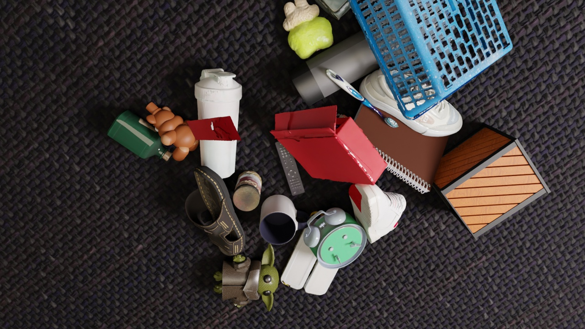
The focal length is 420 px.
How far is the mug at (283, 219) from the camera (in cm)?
94.1
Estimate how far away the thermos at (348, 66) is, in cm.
84.0
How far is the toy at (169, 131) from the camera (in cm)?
88.1
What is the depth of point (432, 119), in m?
0.800
